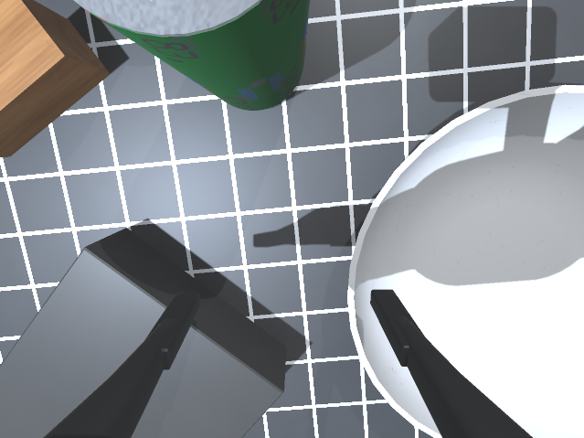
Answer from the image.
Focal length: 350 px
Query: Distance of the can seen at x=219, y=42 relative to the box seen at x=111, y=326, in inches?
Result: 5.9 inches.
Query: What's the distance from my viewpoint to point x=155, y=164, in inches?
Result: 7.7 inches.
Query: Which of point x=494, y=271 and the block seen at x=39, y=70 is the camera farther from?
Result: Point x=494, y=271.
Query: The bowl seen at x=485, y=261 is how far from the camera, in inches?
Result: 7.9 inches.
Query: Would the can seen at x=219, y=42 be more than 4.7 inches from the camera in this shot?
Result: No.
Query: Q: distance between the bowl seen at x=485, y=261 and the block seen at x=39, y=70, in inches?
Result: 9.4 inches.
Query: How far from the camera would you say the box seen at x=111, y=326 is, in inches?
Result: 6.7 inches.
Query: What's the camera's distance to point x=502, y=303, in inches?
Result: 8.1 inches.
